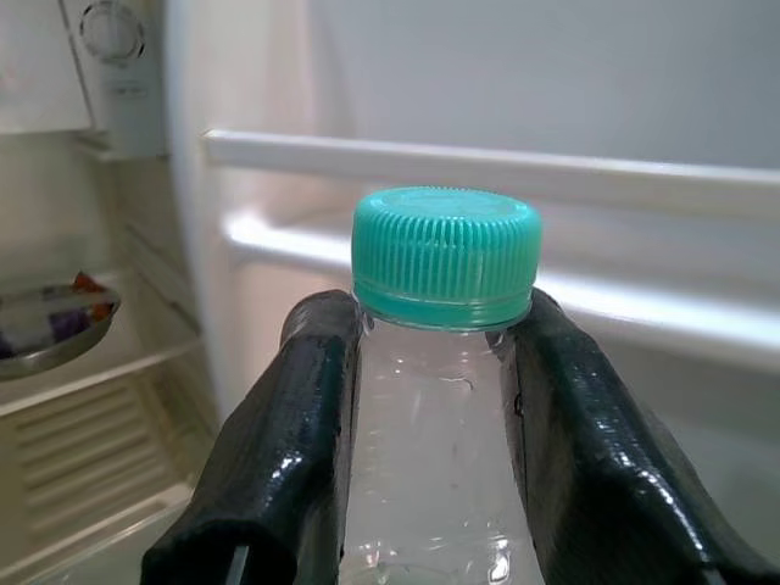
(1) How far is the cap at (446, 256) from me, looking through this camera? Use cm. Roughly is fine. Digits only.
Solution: 7
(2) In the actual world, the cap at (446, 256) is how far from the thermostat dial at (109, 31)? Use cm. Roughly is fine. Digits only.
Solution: 38
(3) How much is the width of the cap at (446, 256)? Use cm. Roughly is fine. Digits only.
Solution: 3
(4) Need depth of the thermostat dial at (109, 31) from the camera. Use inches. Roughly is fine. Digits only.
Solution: 13
